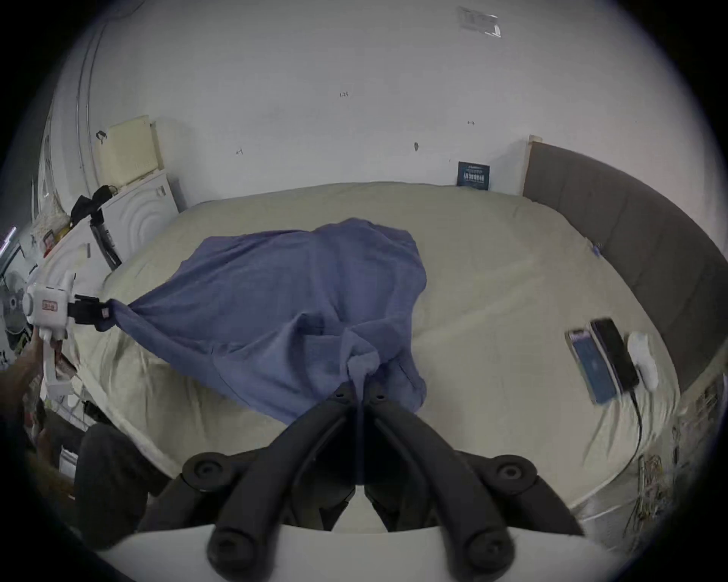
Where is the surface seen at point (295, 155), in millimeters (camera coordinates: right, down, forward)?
(-360, -715, 949)

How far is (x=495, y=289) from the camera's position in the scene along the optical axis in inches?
13.47

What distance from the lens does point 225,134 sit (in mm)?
857

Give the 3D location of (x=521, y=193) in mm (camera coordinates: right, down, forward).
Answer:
(859, -532, 889)

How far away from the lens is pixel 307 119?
0.821 m

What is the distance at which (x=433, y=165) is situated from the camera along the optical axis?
0.926m

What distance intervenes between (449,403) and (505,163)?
1.195 m

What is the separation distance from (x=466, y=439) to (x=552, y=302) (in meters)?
0.307

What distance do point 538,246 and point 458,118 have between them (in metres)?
0.777

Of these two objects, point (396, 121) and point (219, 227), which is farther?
point (396, 121)

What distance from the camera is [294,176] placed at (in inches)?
40.37

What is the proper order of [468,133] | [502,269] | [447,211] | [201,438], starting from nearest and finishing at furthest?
[201,438]
[502,269]
[447,211]
[468,133]

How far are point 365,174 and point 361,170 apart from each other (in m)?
0.031

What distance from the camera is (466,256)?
1.379 ft

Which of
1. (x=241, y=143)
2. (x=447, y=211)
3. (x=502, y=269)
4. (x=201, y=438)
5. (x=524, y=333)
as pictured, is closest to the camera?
(x=201, y=438)

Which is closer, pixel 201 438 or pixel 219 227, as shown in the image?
pixel 201 438

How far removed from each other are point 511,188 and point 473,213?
63.3 cm

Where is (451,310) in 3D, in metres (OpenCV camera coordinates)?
(0.136, 0.030, 0.317)

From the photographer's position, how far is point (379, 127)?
0.831 metres

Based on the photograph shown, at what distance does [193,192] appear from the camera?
3.619 ft

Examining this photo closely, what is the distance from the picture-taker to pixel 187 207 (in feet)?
3.867

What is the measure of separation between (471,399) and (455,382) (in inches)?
1.16

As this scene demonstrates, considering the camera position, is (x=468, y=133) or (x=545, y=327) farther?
(x=468, y=133)
